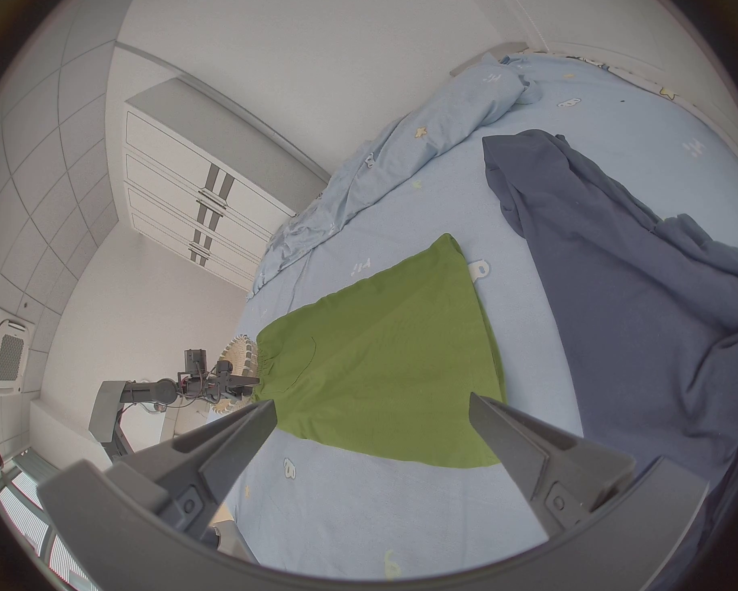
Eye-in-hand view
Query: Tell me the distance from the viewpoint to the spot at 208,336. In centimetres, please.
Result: Maybe 221.2 centimetres.
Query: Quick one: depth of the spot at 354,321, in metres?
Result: I'd estimate 0.332 metres.
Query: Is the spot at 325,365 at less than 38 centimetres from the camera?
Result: yes
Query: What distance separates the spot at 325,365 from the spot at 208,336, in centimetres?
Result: I get 279.4 centimetres.
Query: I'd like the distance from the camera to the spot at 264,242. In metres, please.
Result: Roughly 1.577 metres from the viewpoint.
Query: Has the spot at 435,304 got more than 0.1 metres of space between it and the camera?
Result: yes
